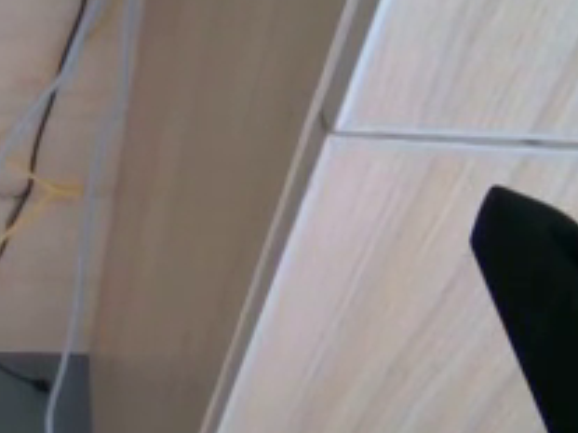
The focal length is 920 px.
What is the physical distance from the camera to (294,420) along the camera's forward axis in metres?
0.56

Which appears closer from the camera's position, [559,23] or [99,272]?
[559,23]

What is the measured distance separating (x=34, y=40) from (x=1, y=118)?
0.11m

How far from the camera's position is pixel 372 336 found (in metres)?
0.51

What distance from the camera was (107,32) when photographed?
954 mm

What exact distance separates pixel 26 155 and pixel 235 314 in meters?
0.57

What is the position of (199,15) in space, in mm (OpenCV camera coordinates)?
(-66, -145, 687)

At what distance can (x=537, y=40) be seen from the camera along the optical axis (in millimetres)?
376

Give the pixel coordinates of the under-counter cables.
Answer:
(29, 182)

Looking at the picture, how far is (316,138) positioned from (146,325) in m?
0.45

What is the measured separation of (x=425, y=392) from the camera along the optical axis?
1.821ft

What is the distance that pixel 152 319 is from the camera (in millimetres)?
825

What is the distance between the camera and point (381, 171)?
1.384 feet

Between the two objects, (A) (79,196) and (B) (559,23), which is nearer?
(B) (559,23)

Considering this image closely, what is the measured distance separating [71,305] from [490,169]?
0.91 m

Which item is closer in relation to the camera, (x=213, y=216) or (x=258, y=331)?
(x=258, y=331)

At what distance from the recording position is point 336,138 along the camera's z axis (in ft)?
1.36

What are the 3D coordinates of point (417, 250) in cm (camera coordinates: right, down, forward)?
(5.7, 1.7, 46.0)
